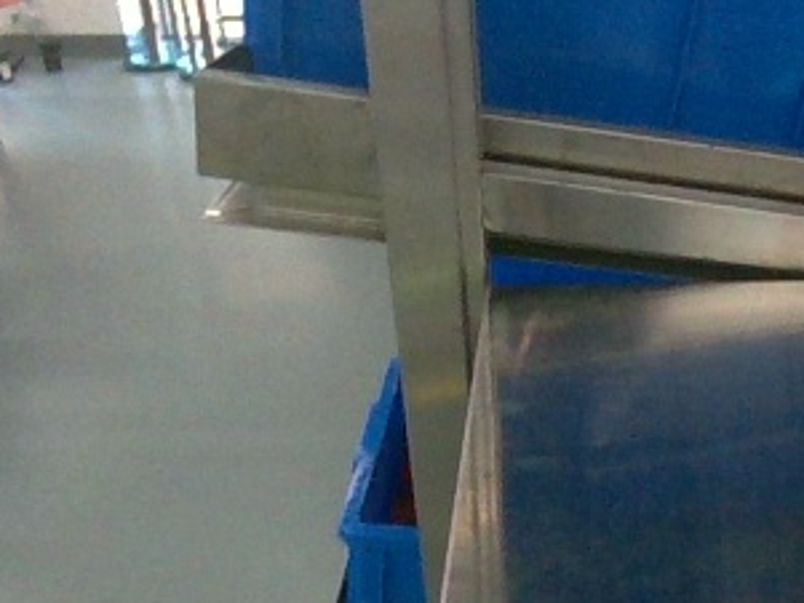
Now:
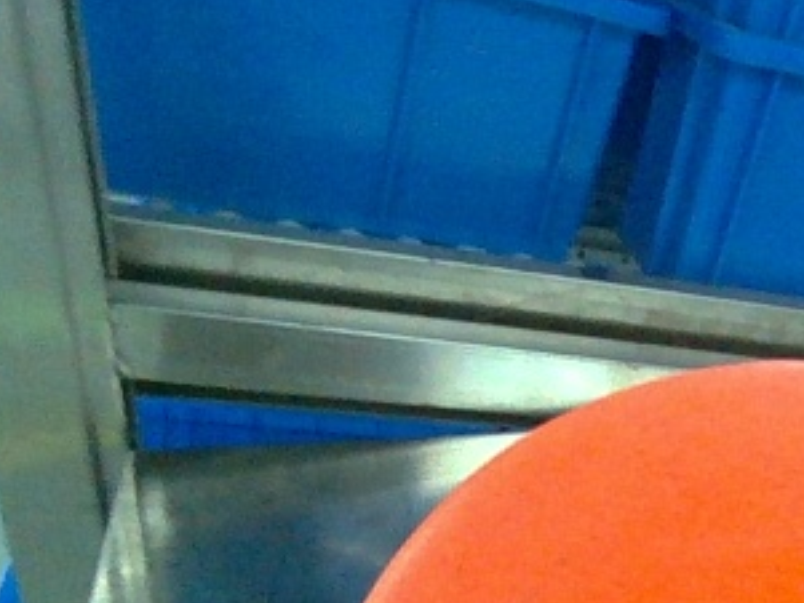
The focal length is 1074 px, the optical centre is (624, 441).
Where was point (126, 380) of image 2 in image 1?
[488, 233]
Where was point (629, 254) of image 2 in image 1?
out of view
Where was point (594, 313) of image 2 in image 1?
out of view
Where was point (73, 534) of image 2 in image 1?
[446, 351]
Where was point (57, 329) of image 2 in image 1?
[447, 189]
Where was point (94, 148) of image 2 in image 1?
[477, 57]
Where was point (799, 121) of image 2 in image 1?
out of view
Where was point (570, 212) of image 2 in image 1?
out of view
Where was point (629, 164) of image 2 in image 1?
out of view
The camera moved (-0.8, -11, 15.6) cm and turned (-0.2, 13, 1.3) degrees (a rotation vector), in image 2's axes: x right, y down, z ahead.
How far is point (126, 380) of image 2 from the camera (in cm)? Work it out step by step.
Match in image 1: (488, 233)
Lens distortion: small
With the camera's turn undone = (488, 233) rotated by (0.2, -13, -1.3) degrees = (223, 223)
Shift in y = 223 - 380 = -157 px
Pixels from centre = 223 - 441 = -218 px
Depth = (focal length * move down - pixels from centre * move ahead) / shift = (1074 * (-11) - (-218) * 15.6) / (-157) = (-11814 - (-3400.8)) / (-157) = -8413.2 / (-157) = 53.6 cm
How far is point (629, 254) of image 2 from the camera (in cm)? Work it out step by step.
Match in image 1: out of view, so can't triangulate
Depth ~ 72.2 cm
